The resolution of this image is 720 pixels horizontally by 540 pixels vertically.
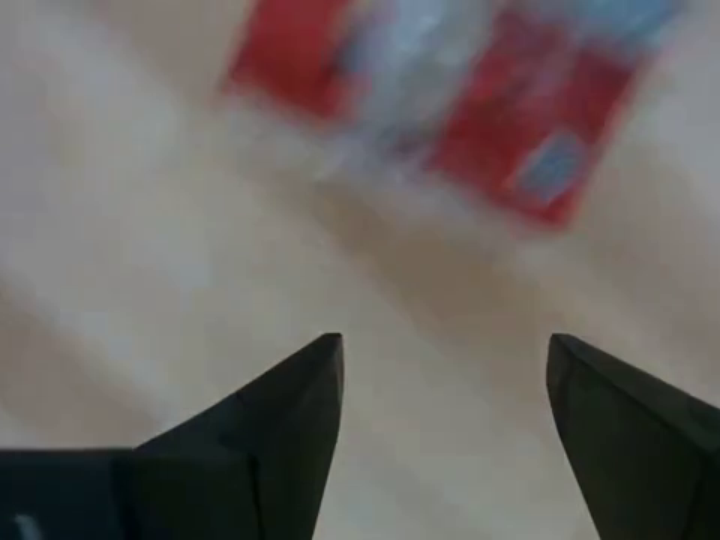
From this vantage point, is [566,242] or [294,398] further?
[566,242]

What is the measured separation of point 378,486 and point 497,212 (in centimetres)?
10.4

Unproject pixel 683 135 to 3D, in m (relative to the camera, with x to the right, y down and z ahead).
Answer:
(0.093, -0.039, 0.131)

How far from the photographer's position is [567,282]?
5.70 inches

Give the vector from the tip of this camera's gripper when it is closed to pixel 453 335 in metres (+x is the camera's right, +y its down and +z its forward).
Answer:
(0.012, 0.002, 0.048)

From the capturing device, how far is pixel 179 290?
178 millimetres

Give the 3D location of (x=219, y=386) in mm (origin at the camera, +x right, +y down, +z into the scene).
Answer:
(-51, 42, 180)

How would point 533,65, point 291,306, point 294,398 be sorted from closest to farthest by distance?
point 294,398
point 533,65
point 291,306

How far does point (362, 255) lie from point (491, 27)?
76 mm

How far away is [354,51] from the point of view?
0.435 feet

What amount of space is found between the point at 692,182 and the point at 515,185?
0.173 ft

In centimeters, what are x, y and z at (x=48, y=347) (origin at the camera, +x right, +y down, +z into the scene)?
(-12.0, 3.0, 19.5)

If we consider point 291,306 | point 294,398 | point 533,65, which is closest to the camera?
point 294,398

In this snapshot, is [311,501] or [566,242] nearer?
[311,501]

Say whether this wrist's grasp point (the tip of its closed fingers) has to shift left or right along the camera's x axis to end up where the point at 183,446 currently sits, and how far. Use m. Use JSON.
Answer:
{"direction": "left", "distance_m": 0.041}

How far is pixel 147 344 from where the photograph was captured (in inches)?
7.27

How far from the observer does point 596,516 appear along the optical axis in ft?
0.267

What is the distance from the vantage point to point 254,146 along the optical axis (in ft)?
0.537

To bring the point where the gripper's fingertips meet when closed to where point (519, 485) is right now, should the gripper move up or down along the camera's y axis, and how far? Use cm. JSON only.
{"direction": "down", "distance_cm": 5.3}

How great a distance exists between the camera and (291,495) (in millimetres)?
72

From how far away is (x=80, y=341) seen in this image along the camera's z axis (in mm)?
192

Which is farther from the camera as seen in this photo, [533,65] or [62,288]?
[62,288]

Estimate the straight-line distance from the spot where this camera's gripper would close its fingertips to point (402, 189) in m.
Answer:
0.057

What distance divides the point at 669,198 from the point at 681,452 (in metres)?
0.100

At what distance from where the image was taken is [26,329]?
196 millimetres

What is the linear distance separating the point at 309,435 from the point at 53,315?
15.6 centimetres

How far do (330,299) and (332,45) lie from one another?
7.8cm
